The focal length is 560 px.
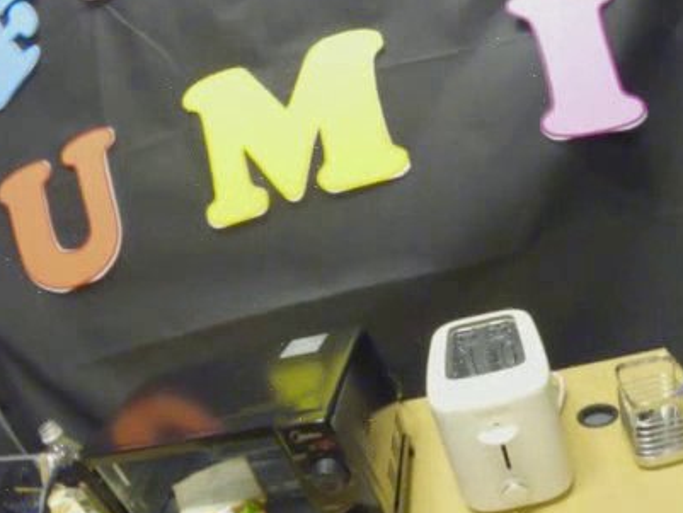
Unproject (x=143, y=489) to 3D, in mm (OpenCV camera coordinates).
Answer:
(-255, 285, 566)

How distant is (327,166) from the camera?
0.896 metres

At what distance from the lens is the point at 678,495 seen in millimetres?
388

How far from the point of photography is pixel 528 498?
0.454 m

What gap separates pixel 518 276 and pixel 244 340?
48.8cm

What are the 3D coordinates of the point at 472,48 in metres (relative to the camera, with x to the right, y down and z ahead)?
(0.176, -0.378, 0.792)

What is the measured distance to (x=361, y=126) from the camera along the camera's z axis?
2.861 ft

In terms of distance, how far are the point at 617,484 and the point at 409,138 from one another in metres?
0.641

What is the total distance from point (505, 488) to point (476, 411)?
104 millimetres

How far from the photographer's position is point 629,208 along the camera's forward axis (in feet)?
2.497

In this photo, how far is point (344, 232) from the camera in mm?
895

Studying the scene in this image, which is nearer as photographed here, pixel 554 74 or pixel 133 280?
pixel 554 74

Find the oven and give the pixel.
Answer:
(258, 452)

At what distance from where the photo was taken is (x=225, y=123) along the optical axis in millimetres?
926

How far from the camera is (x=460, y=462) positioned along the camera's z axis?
1.541 feet

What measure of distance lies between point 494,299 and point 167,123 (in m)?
0.677

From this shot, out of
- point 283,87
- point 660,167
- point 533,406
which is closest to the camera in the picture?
point 533,406

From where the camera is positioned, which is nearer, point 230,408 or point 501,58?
point 230,408

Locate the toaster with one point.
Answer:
(493,409)
